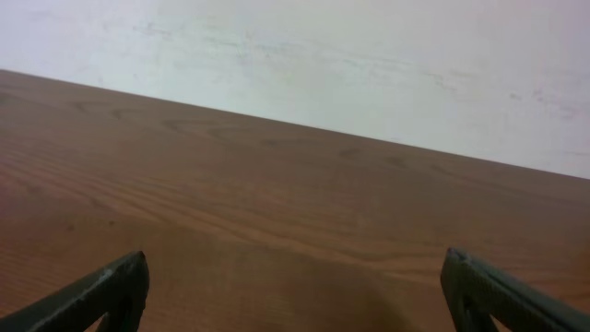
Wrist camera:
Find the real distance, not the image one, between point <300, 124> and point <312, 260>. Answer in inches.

Roughly 13.7 in in a straight line.

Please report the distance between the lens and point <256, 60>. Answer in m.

It's 0.572 m away.

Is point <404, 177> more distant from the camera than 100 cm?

no

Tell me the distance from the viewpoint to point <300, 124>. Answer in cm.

Looks like 61.3 cm.

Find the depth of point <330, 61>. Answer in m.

About 0.547 m.

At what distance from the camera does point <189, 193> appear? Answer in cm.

Its depth is about 38.8 cm.

